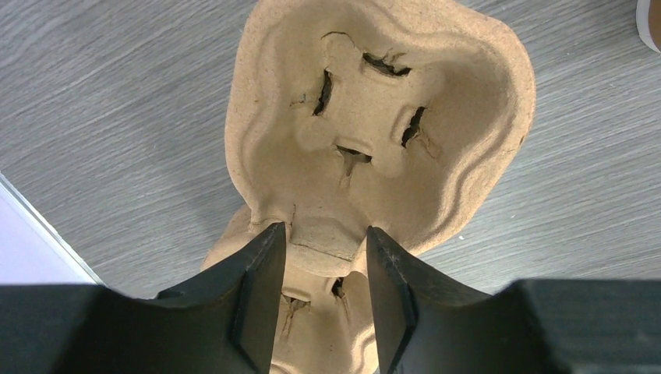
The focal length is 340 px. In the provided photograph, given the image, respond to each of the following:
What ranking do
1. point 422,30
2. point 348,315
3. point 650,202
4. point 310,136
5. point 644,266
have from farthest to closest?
point 644,266 → point 650,202 → point 348,315 → point 310,136 → point 422,30

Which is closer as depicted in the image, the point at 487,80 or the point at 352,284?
the point at 487,80

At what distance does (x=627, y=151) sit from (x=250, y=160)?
0.223 meters

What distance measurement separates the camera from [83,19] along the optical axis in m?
0.190

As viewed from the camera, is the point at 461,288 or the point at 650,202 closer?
the point at 461,288

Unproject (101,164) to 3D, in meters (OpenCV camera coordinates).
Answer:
(-0.160, -0.017, 0.234)

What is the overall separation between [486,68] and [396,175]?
0.218 ft

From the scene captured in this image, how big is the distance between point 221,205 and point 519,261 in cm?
22.1

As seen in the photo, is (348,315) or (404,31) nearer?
(404,31)

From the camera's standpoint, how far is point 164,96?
8.15 inches

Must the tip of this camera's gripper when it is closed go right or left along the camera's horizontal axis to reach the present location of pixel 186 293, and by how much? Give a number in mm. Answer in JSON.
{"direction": "left", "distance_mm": 28}

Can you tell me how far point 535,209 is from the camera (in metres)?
0.224

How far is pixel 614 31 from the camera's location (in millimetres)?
173

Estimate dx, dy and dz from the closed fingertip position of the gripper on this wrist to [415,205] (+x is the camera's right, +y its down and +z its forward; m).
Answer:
(0.039, -0.011, -0.003)

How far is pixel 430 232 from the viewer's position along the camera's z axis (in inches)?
5.43

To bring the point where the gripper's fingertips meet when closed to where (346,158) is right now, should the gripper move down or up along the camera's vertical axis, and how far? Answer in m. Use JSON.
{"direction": "up", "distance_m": 0.033}

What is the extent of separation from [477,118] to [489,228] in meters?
0.135

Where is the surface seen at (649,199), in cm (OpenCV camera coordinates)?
(20.6, 0.6, 21.5)

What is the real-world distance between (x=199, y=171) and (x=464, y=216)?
173 millimetres

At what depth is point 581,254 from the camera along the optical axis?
0.238 metres

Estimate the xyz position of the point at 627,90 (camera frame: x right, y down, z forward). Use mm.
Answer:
(166, -55, 186)

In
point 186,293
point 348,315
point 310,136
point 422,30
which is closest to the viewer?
point 186,293

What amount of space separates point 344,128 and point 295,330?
0.130 metres

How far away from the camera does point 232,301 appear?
6.9cm

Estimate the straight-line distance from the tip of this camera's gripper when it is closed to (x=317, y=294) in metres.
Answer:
0.088

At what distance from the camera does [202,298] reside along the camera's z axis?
0.220 ft

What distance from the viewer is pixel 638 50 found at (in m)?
0.177
